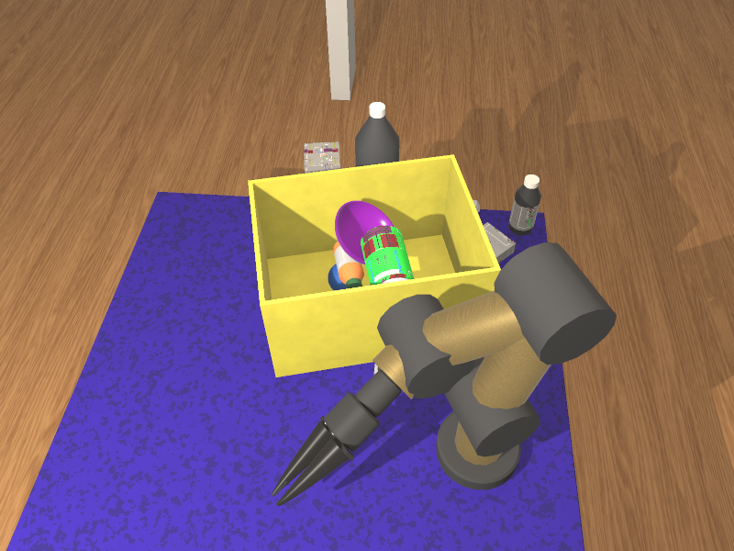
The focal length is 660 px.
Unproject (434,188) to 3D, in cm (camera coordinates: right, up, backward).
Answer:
(13.7, 17.6, -132.9)

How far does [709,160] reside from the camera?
2587mm

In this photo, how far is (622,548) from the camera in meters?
1.649

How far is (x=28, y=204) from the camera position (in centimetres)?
246.1

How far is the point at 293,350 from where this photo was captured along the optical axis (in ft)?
3.804

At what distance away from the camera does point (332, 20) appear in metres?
2.574

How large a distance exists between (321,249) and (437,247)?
249 mm

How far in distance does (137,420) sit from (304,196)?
0.513 m

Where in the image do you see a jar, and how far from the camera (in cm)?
(385, 255), 114.3 cm

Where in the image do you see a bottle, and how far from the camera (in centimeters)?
[348, 268], 122.8 centimeters

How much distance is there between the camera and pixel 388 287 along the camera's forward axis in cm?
107.2

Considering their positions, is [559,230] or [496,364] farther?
[559,230]

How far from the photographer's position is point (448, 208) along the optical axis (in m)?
1.351

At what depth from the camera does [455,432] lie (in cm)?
110.5

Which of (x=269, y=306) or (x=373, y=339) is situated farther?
(x=373, y=339)

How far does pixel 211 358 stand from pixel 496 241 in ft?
2.072

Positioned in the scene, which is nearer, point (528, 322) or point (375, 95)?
point (528, 322)

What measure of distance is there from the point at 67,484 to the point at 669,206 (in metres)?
2.180

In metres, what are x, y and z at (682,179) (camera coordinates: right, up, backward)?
(1.208, 0.368, -2.517)
